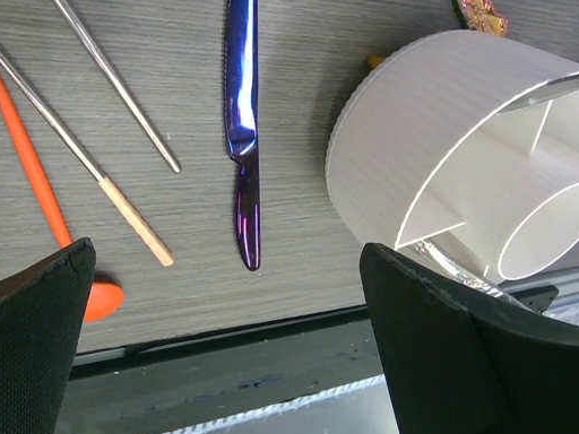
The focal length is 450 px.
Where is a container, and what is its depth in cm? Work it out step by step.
Location: (467, 155)
Edges: (463, 31), (463, 265)
Apparent span = 265 − 31 = 234 px
Real span ≈ 12.6 cm
Distance = focal length × real span ÷ apparent span = 450 × 12.6 ÷ 234 = 24.2 cm
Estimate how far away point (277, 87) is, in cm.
25.4
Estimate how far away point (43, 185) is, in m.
0.232
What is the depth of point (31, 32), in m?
0.193
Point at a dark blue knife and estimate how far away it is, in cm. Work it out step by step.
Location: (243, 121)
Edges: (224, 103), (257, 103)
Apparent span = 257 − 224 = 33 px
Real span ≈ 1.9 cm
Distance = focal length × real span ÷ apparent span = 450 × 1.9 ÷ 33 = 25.9 cm
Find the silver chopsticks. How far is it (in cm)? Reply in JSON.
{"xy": [88, 41], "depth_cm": 20.2}
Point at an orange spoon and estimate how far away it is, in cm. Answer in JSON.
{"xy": [103, 296], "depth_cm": 28.3}
